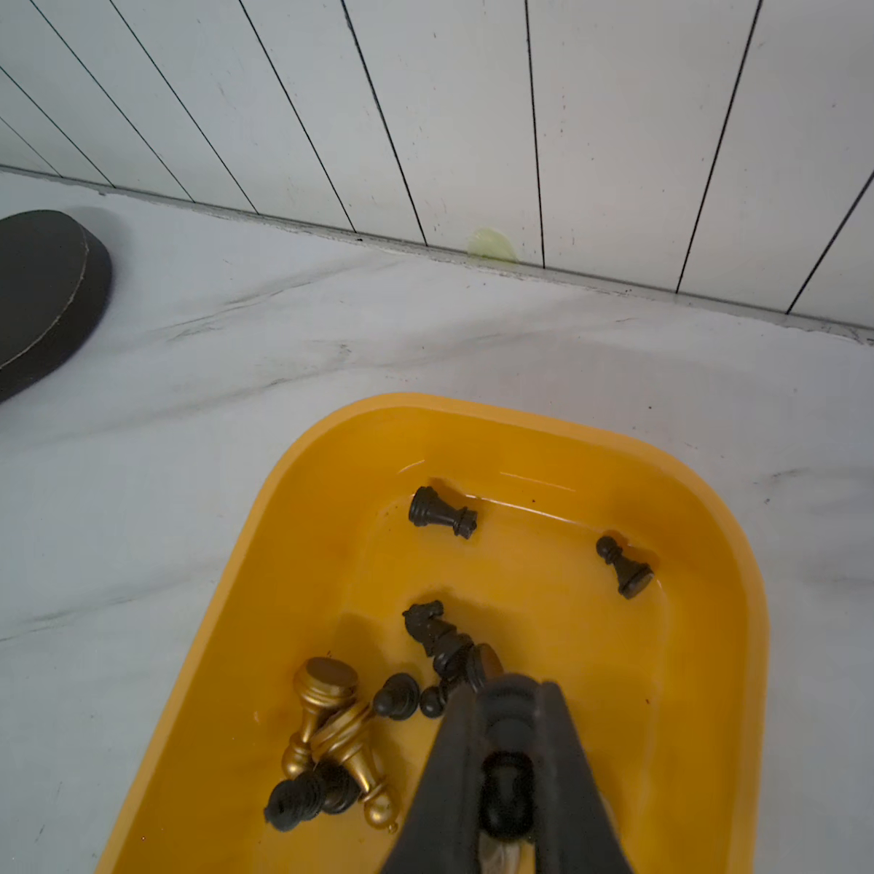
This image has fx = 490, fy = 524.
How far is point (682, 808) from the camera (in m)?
0.152
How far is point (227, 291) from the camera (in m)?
0.297
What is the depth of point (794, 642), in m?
0.190
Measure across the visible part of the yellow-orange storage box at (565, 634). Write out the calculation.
Physical span ≈ 17.2 cm
Edge pixels: (198, 634), (769, 634)
Apparent span = 769 − 198 = 571 px
